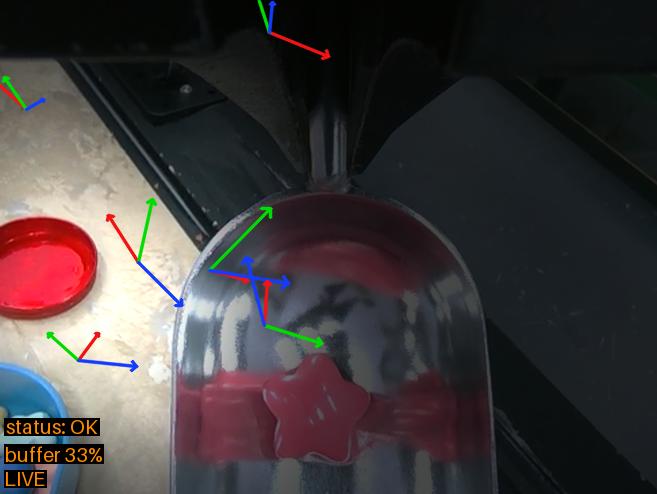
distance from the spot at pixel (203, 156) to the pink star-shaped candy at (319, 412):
11.7 in.
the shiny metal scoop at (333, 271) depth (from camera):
4.9 in.
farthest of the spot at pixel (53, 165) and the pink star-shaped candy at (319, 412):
The spot at pixel (53, 165).
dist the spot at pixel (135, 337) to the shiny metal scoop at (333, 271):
7.9 in.
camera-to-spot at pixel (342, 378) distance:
4.8 in.
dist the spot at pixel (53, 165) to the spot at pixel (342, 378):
12.2 in.
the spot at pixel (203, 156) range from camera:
15.1 in.
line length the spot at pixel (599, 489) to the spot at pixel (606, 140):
13.4 in.
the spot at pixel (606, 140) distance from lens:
19.8 in.
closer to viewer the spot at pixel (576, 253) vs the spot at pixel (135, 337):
The spot at pixel (135, 337).
